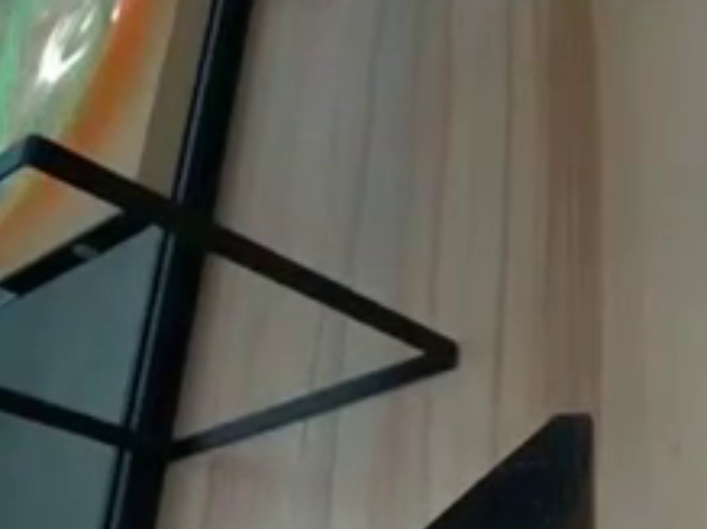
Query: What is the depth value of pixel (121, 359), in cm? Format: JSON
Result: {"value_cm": 60.2}
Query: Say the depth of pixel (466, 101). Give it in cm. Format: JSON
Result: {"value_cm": 49.7}
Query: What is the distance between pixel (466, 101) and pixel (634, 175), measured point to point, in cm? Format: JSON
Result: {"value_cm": 12.3}
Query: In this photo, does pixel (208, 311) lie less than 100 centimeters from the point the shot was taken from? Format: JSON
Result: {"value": true}
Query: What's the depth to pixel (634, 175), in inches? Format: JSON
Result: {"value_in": 15.5}
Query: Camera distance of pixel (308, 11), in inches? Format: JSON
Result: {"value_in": 25.8}
